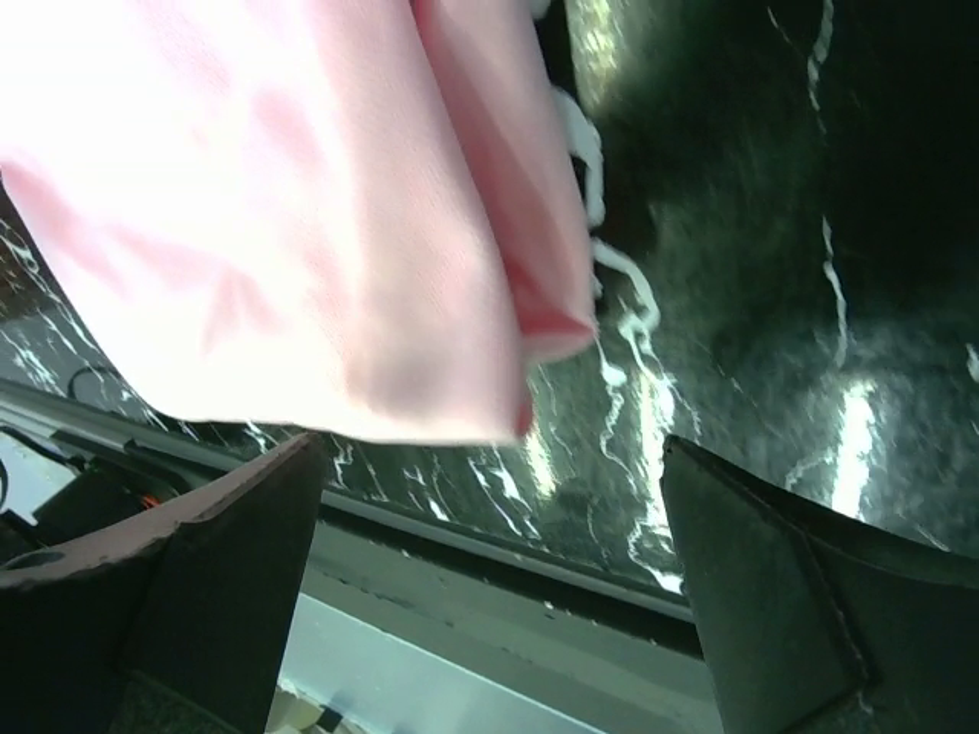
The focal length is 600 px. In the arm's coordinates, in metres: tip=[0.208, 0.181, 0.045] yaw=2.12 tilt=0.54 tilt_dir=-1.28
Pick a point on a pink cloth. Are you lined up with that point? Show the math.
Pink cloth: pixel (303, 213)
Where the gripper would land: (557, 360)
Gap right in the picture: about -0.052 m
Gap up in the picture: about 0.049 m
Picture right, in the arm's axes = (cos(yaw), sin(yaw)) = (cos(2.12), sin(2.12)) = (-0.522, 0.853)
Picture up, in the arm's axes = (-sin(yaw), cos(yaw)) = (-0.853, -0.522)
Move = gap right * picture right + gap up * picture up = -0.052 * (-0.522, 0.853) + 0.049 * (-0.853, -0.522) = (-0.015, -0.070) m
Target = tip + move = (0.208, 0.181) + (-0.015, -0.070) = (0.193, 0.111) m
Distance to move = sqrt((-0.015)^2 + (-0.070)^2) = 0.072 m
Lined up (within 0.02 m)? 0.072 >= 0.02, so no
